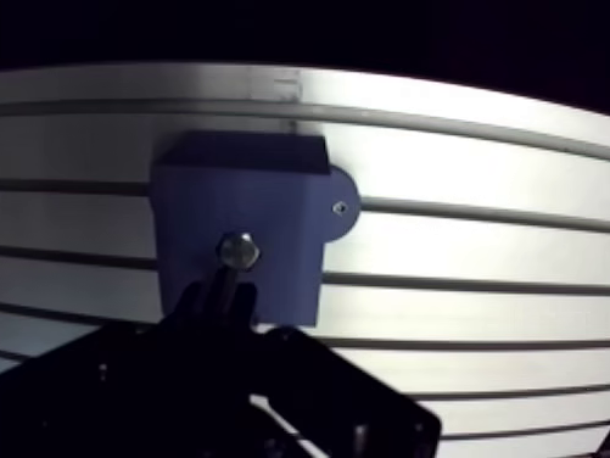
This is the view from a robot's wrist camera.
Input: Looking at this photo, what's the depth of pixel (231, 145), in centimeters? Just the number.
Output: 21.9
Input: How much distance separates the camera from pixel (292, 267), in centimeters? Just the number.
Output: 20.3
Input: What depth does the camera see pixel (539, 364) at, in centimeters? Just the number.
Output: 31.7
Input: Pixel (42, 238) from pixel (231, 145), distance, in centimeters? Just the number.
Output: 15.7
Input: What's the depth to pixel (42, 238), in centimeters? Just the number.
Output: 27.5
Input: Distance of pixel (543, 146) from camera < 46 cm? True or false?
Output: True.
